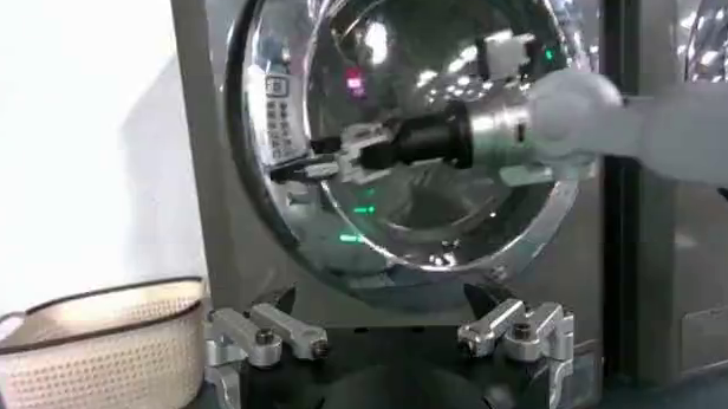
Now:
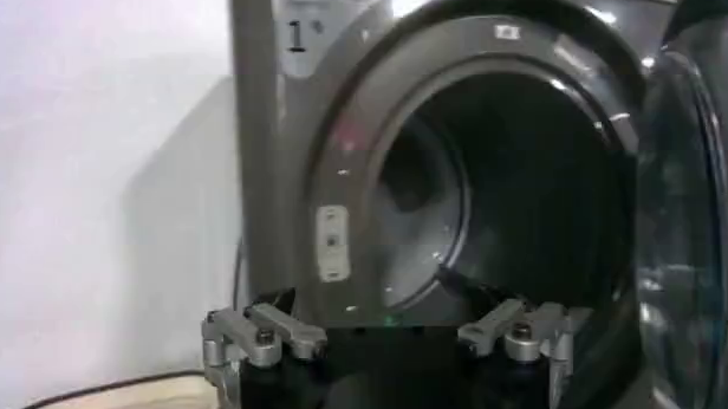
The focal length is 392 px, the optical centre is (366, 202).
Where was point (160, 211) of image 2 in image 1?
[157, 141]
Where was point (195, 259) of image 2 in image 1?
[193, 184]
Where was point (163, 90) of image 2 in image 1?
[149, 27]
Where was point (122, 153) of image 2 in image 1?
[117, 88]
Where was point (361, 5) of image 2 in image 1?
out of view
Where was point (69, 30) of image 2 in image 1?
out of view
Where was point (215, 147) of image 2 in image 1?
hidden
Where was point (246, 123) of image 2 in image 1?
[183, 18]
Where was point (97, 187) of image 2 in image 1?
[99, 120]
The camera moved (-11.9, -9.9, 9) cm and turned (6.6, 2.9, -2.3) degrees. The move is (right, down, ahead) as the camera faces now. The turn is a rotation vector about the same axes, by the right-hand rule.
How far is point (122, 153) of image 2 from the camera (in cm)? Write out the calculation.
Match in image 1: (117, 88)
Lens distortion: small
Corrected for the turn = (117, 88) rotated by (-6.6, -2.9, 2.3) degrees = (100, 122)
Disparity in y = 122 − 153 = -31 px
Pixels from centre = 122 − 202 = -80 px
Depth = (focal length × move down − pixels from centre × move ahead) / disparity = (392 × (-9.9) − (-80) × 9) / (-31) = (-3880.8 − (-720)) / (-31) = -3160.8 / (-31) = 102.0 cm
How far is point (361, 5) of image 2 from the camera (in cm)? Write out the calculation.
Match in image 1: out of view, so can't triangulate
Estimated depth ≈ 39.9 cm
